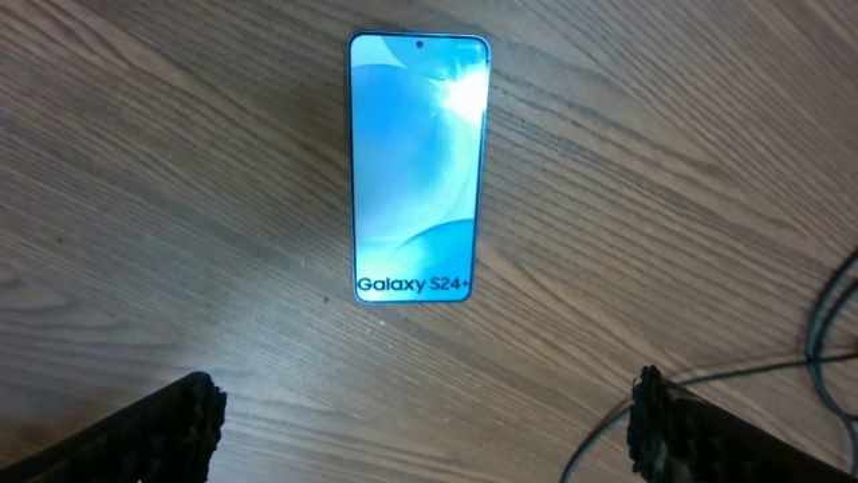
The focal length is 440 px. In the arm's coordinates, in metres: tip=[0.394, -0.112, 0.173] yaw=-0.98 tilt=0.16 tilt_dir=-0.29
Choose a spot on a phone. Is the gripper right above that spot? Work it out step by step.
Phone: pixel (418, 73)
Going straight down, the gripper lands at: (392, 198)
Gap right in the picture ≈ 0.016 m
Gap up in the picture ≈ 0.069 m
Picture right, in the arm's axes = (cos(yaw), sin(yaw)) = (cos(-0.98), sin(-0.98)) = (0.557, -0.830)
Picture up, in the arm's axes = (-sin(yaw), cos(yaw)) = (0.830, 0.557)
Move = gap right × picture right + gap up × picture up = 0.016 × (0.557, -0.830) + 0.069 × (0.830, 0.557) = (0.066, 0.025) m
New position = tip + move = (0.394, -0.112) + (0.066, 0.025) = (0.460, -0.087) m
Length of the move = √(0.066² + 0.025²) = 0.071 m
Lined up (within 0.02 m)? 0.071 ≥ 0.02, so no
